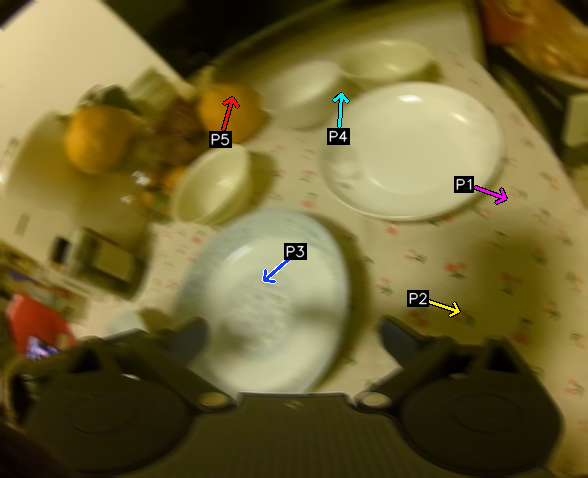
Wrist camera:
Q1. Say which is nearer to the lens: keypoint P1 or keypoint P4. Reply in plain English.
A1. Keypoint P1, it seems.

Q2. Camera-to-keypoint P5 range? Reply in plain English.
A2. Approximately 32.5 centimeters.

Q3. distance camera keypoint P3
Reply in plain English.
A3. Maybe 24.5 centimeters.

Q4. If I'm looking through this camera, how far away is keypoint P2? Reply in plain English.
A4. I'd say 16.0 centimeters.

